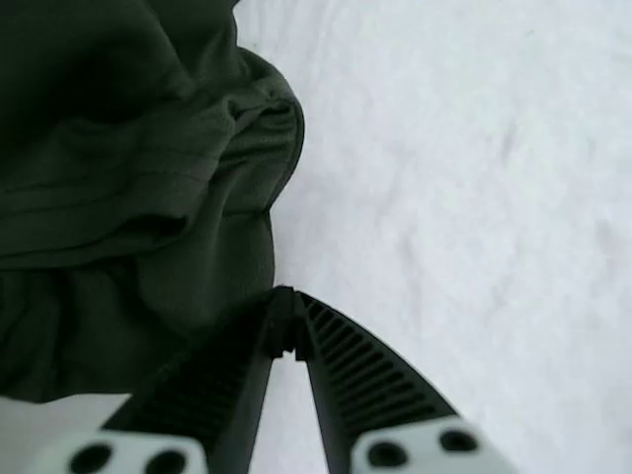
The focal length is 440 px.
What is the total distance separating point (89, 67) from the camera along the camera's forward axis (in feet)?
0.328

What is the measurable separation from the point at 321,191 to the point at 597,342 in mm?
95

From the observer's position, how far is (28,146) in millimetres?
107

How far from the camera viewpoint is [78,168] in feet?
0.362

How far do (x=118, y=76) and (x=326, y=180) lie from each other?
0.064 meters

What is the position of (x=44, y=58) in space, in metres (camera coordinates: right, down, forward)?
(-0.055, -0.036, 0.091)

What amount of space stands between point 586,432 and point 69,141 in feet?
0.541

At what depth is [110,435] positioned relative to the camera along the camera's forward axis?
7.3 centimetres

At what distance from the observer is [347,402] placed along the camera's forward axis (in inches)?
3.41

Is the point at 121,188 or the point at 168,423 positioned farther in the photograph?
the point at 121,188

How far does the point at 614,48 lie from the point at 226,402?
14.9cm

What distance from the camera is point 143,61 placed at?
0.348 ft

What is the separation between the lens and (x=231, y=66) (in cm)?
13.1

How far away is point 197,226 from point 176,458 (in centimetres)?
5.8

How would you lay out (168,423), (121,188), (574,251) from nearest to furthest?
(168,423) < (121,188) < (574,251)

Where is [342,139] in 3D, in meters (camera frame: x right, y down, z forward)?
(0.008, -0.030, 0.139)

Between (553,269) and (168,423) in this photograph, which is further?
(553,269)

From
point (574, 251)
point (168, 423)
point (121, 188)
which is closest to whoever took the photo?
point (168, 423)

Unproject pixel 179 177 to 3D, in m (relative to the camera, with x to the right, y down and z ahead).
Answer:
(-0.033, -0.014, 0.108)

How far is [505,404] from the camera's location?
135 mm

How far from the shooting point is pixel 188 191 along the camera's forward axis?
0.109 metres

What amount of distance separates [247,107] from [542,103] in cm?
8.9

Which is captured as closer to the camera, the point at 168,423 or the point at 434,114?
the point at 168,423
